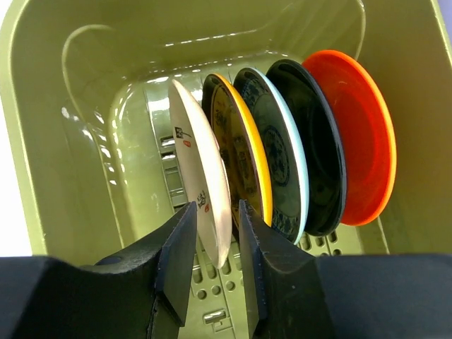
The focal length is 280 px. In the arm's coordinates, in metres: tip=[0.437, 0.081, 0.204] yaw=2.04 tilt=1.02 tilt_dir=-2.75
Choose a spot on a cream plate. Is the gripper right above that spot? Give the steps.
Cream plate: pixel (201, 162)
Where the gripper would land: (215, 208)
Gap right in the picture ≈ -0.009 m
Gap up in the picture ≈ 0.027 m
Picture right, in the arm's axes = (cos(yaw), sin(yaw)) = (cos(2.04), sin(2.04)) = (-0.452, 0.892)
Picture up, in the arm's axes = (-sin(yaw), cos(yaw)) = (-0.892, -0.452)
Move = gap right × picture right + gap up × picture up = -0.009 × (-0.452, 0.892) + 0.027 × (-0.892, -0.452) = (-0.020, -0.020) m
New position = tip + move = (0.437, 0.081) + (-0.020, -0.020) = (0.417, 0.061) m
Length of the move = √((-0.020)² + (-0.020)²) = 0.028 m
Lined up (within 0.02 m)? 0.028 ≥ 0.02, so no
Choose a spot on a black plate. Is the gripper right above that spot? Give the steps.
Black plate: pixel (325, 155)
Where the gripper would land: (215, 208)
Gap right in the picture ≈ 0.073 m
Gap up in the picture ≈ 0.033 m
Picture right, in the arm's axes = (cos(yaw), sin(yaw)) = (cos(2.04), sin(2.04)) = (-0.452, 0.892)
Picture up, in the arm's axes = (-sin(yaw), cos(yaw)) = (-0.892, -0.452)
Move = gap right × picture right + gap up × picture up = 0.073 × (-0.452, 0.892) + 0.033 × (-0.892, -0.452) = (-0.062, 0.050) m
New position = tip + move = (0.437, 0.081) + (-0.062, 0.050) = (0.375, 0.131) m
Length of the move = √((-0.062)² + 0.050²) = 0.080 m
Lined up (within 0.02 m)? 0.080 ≥ 0.02, so no
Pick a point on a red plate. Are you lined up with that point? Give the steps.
Red plate: pixel (364, 135)
Where the gripper would land: (215, 208)
Gap right in the picture ≈ 0.112 m
Gap up in the picture ≈ 0.052 m
Picture right, in the arm's axes = (cos(yaw), sin(yaw)) = (cos(2.04), sin(2.04)) = (-0.452, 0.892)
Picture up, in the arm's axes = (-sin(yaw), cos(yaw)) = (-0.892, -0.452)
Move = gap right × picture right + gap up × picture up = 0.112 × (-0.452, 0.892) + 0.052 × (-0.892, -0.452) = (-0.097, 0.076) m
New position = tip + move = (0.437, 0.081) + (-0.097, 0.076) = (0.340, 0.157) m
Length of the move = √((-0.097)² + 0.076²) = 0.123 m
Lined up (within 0.02 m)? 0.123 ≥ 0.02, so no
